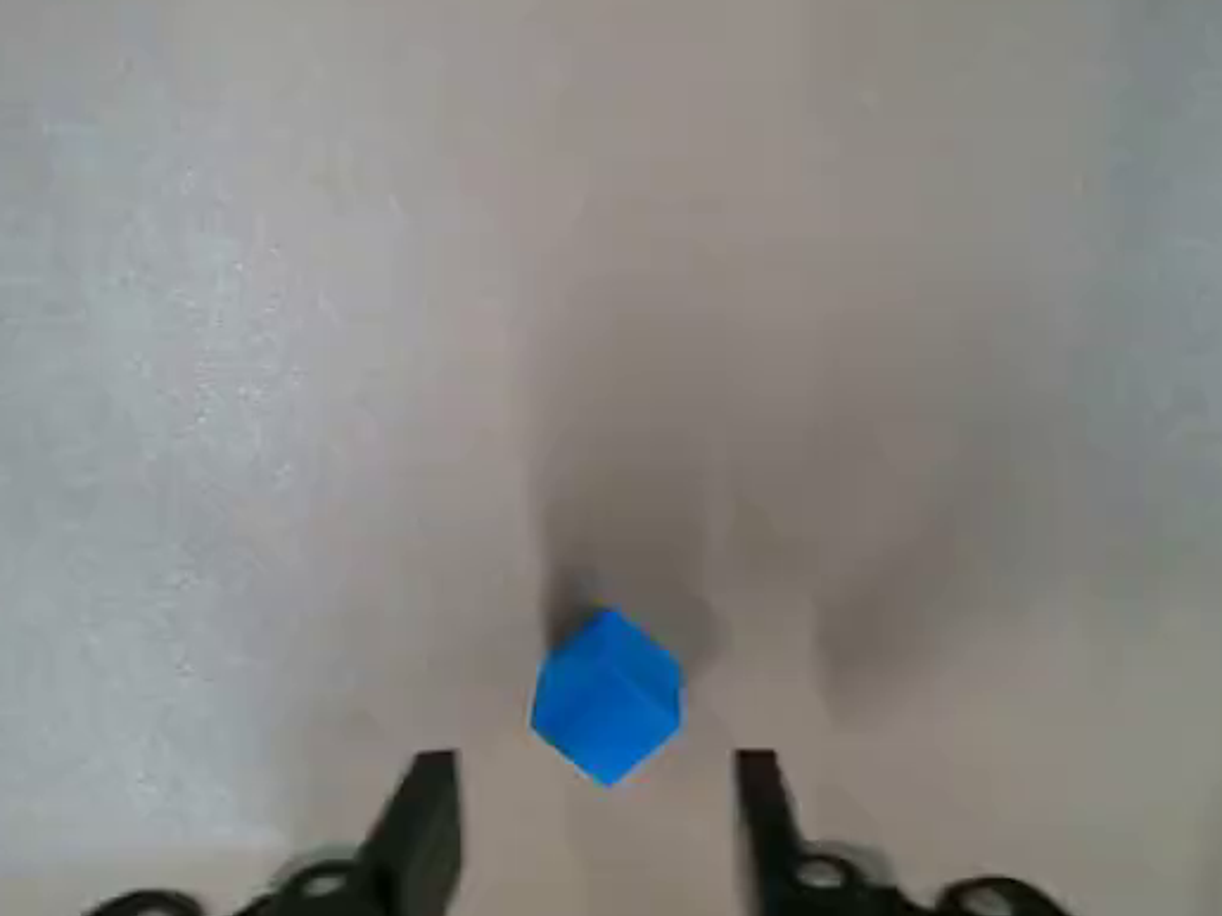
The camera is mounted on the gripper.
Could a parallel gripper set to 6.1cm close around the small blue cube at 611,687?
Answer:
Yes
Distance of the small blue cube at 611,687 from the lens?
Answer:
About 15.7cm from the camera.
